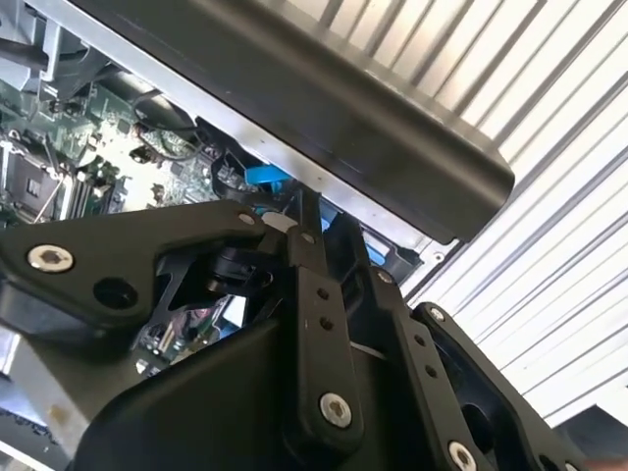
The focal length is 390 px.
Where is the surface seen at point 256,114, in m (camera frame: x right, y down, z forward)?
(-0.023, -0.049, 0.161)

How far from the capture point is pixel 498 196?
154 millimetres

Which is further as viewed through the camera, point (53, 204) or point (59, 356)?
point (53, 204)

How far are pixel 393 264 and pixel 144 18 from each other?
15.2cm

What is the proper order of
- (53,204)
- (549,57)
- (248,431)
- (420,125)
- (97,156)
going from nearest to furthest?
(248,431), (420,125), (549,57), (97,156), (53,204)

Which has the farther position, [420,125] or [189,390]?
[420,125]

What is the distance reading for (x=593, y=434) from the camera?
55.8 centimetres

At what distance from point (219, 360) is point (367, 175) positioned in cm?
10.8

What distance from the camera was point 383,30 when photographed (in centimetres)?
27.8

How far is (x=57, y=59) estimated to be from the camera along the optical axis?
0.179 m

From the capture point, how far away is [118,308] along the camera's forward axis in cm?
6.7

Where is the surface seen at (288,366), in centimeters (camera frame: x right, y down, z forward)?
(-0.4, 2.5, 7.4)

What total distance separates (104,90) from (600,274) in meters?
0.456

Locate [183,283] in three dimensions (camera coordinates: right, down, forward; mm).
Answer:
(-33, 13, 101)

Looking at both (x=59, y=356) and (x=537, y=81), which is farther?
(x=537, y=81)

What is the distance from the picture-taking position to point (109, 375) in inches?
2.62

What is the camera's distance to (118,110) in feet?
1.140

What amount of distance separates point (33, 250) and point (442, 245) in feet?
0.473

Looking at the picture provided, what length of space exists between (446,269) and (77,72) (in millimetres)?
321

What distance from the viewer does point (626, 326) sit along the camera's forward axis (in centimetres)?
33.7

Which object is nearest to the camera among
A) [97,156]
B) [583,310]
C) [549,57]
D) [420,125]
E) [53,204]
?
[420,125]

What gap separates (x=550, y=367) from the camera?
1.243ft
